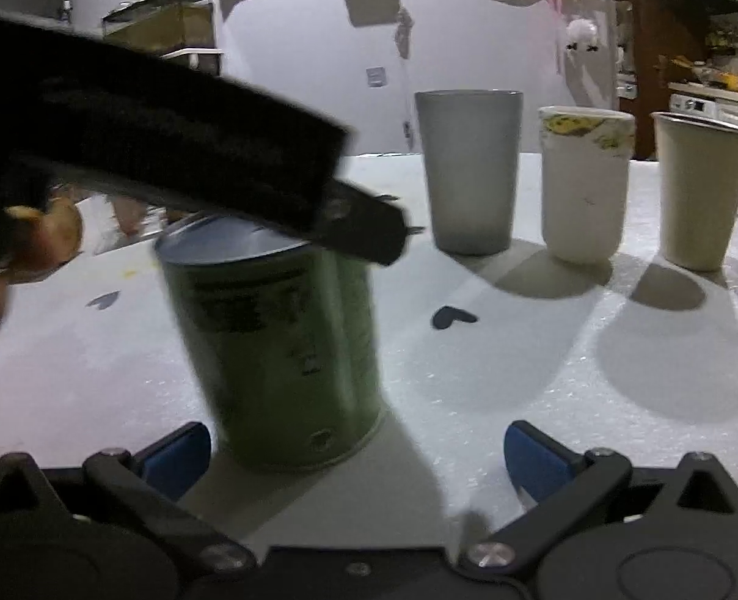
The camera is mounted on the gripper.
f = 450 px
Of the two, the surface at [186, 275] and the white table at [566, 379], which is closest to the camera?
The surface at [186, 275]

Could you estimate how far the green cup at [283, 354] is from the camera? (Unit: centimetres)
12.8 cm

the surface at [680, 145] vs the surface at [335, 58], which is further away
The surface at [335, 58]

